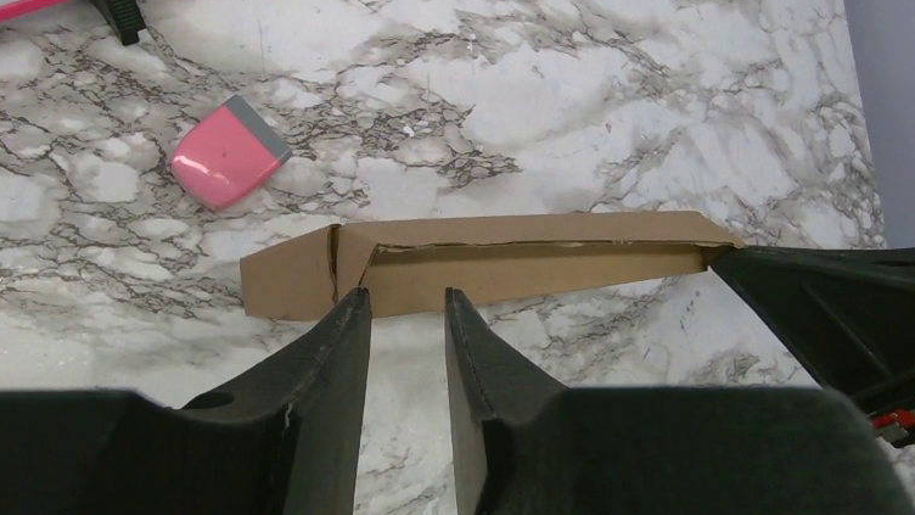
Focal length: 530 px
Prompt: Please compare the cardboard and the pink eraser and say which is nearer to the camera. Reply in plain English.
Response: Comparing how far the cardboard and the pink eraser are from the camera, the nearer is the cardboard.

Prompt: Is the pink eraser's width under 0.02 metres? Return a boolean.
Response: false

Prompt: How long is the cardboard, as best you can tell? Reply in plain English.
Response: Lengthwise, the cardboard comes in at around 0.236 metres.

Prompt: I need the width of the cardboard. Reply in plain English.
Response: The true width of the cardboard is 0.032 metres.

